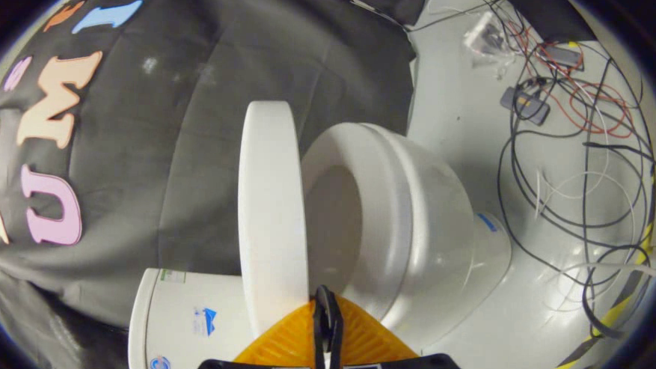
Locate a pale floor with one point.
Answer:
[512, 344]

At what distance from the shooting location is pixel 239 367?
0.06m

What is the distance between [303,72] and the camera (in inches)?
25.76

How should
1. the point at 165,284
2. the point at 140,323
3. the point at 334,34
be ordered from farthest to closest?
the point at 334,34
the point at 165,284
the point at 140,323

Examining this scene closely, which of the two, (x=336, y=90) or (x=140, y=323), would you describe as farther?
(x=336, y=90)

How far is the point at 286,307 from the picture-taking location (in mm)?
120

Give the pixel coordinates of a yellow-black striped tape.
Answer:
(586, 346)

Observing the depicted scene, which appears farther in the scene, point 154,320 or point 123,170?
point 123,170

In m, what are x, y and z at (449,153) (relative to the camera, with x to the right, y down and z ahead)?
(0.288, -0.090, 0.528)

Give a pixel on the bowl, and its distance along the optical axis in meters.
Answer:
(393, 224), 0.164 meters

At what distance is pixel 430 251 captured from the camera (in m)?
0.16

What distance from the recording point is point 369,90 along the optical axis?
713 millimetres

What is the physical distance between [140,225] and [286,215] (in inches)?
27.04

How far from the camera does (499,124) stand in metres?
0.41

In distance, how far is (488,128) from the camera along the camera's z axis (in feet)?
1.43

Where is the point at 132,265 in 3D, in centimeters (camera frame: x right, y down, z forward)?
(-62.4, 27.6, 55.0)

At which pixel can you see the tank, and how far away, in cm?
(191, 333), 32.1 cm

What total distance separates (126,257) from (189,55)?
72.5 centimetres

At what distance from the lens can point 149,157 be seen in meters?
0.54

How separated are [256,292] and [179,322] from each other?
39.8cm

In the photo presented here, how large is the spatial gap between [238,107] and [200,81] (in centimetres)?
15.1
